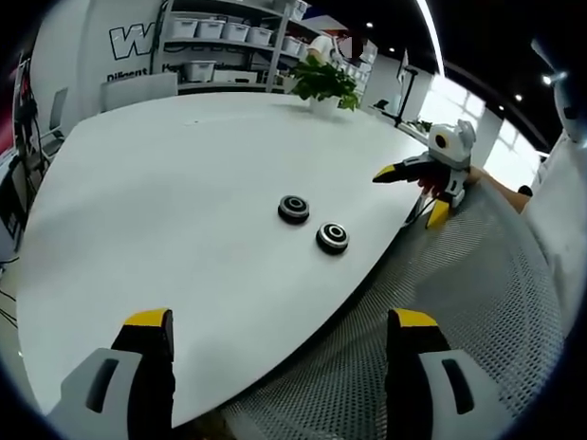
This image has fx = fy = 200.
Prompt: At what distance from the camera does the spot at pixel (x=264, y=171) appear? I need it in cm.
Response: ~36.4 cm

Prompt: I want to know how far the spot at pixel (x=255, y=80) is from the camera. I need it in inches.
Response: ~87.7 in

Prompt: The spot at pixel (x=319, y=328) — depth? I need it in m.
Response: ~0.175 m

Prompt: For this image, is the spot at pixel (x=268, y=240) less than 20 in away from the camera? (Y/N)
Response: Y

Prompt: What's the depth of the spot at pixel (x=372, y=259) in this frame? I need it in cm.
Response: ~26.1 cm

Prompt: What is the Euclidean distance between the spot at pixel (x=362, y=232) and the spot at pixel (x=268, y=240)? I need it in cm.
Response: ~14.8 cm

